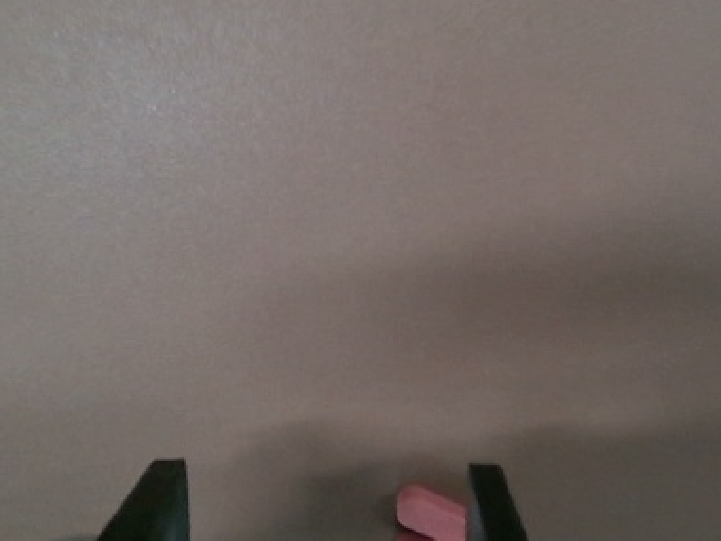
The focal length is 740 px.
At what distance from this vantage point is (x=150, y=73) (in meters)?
0.192

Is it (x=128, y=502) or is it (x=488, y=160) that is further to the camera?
(x=488, y=160)

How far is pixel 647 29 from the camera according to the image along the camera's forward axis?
181 millimetres

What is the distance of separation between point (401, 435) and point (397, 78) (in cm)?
9.4

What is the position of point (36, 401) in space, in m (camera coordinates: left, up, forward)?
(0.088, -0.036, 0.204)

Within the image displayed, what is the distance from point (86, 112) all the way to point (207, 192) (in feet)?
0.127

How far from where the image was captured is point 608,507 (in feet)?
0.644

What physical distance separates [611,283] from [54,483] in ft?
0.526

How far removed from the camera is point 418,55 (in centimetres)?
18.6

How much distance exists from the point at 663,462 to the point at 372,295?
0.290ft

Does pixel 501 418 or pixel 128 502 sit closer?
pixel 128 502

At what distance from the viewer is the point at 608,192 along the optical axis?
0.187 meters

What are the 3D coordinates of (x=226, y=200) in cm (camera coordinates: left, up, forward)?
(3.5, 1.9, 19.4)

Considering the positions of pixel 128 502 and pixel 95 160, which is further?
pixel 95 160

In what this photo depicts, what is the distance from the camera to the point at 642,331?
19.0 cm

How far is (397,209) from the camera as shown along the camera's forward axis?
0.191 m

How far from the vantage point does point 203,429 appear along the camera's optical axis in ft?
0.663

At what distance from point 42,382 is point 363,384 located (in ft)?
0.288

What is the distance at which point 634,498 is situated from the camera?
0.195 m

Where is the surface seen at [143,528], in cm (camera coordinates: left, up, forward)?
(3.8, -4.6, 13.3)

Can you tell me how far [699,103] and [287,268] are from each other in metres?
0.114
